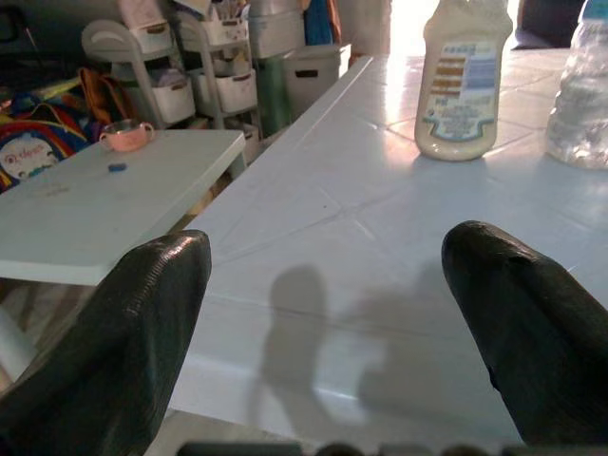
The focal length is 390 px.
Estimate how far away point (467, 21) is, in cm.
25.4
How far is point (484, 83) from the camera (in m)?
0.269
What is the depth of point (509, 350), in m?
0.072
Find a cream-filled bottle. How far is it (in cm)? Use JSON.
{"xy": [463, 80], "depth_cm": 26.9}
